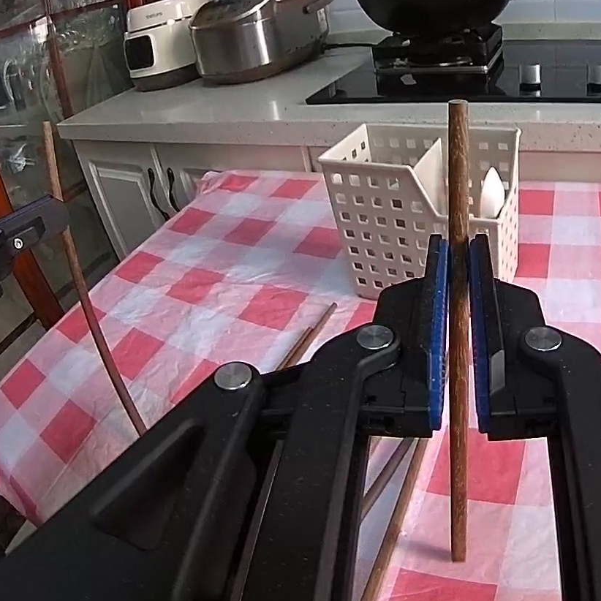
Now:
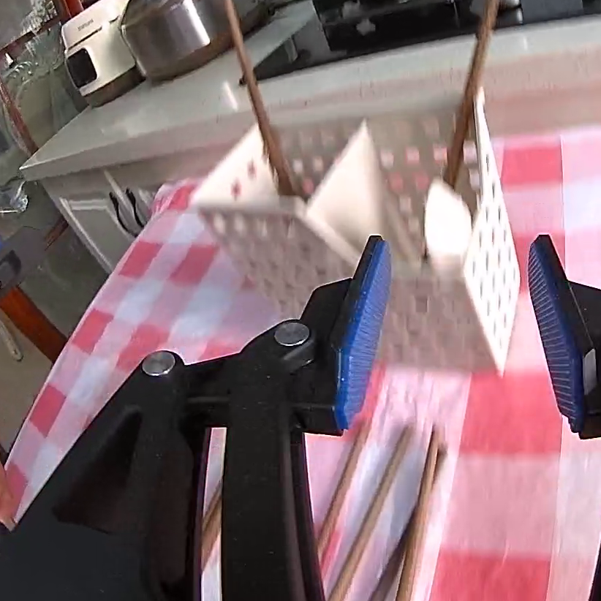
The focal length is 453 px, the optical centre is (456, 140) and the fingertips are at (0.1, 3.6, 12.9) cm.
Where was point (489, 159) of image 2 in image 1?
[515, 172]
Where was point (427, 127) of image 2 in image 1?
[480, 145]
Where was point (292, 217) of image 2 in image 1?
[400, 174]
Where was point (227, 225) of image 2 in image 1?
[342, 180]
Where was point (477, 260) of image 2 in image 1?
[501, 243]
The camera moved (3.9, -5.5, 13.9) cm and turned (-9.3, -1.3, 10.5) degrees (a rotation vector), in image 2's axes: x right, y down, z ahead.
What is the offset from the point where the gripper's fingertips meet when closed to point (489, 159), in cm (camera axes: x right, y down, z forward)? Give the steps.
Same point in image 1: (515, 172)
Lens distortion: small
With the camera's turn undone = (515, 172) rotated by (9.3, 1.3, -10.5) degrees = (524, 86)
Shift in y = 86 - 159 = -73 px
Pixels from centre = 86 - 140 = -54 px
Depth = (focal length · move down - pixels from centre · move ahead) / shift = (453 · (-5.5) - (-54) · 13.9) / (-73) = (-2491.5 - (-750.6)) / (-73) = -1740.9 / (-73) = 23.8 cm
Right of the camera = (x - centre x) · depth / focal length = (489 - 456) · 23.8 / 453 = 1.7 cm
Down from the camera = (y - centre y) · depth / focal length = (159 - 140) · 23.8 / 453 = 1.0 cm
Offset = (right, down, depth) - fingertips = (1.7, 1.0, 23.8) - (0.1, 3.6, 12.9) = (1.6, -2.6, 10.9) cm
Between the fingers? no
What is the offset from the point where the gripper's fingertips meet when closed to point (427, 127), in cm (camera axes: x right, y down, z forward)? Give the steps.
Same point in image 1: (480, 145)
Lens distortion: small
With the camera's turn undone = (480, 145) rotated by (9.3, 1.3, -10.5) degrees = (484, 66)
Shift in y = 66 - 127 = -61 px
Pixels from centre = 66 - 140 = -74 px
Depth = (focal length · move down - pixels from centre · move ahead) / shift = (453 · (-5.5) - (-74) · 13.9) / (-61) = (-2491.5 - (-1028.6)) / (-61) = -1462.9 / (-61) = 24.0 cm
Right of the camera = (x - centre x) · depth / focal length = (427 - 456) · 24.0 / 453 = -1.5 cm
Down from the camera = (y - centre y) · depth / focal length = (127 - 140) · 24.0 / 453 = -0.7 cm
Offset = (right, down, depth) - fingertips = (-1.5, -0.7, 24.0) - (0.1, 3.6, 12.9) = (-1.6, -4.3, 11.1) cm
Between the fingers? no
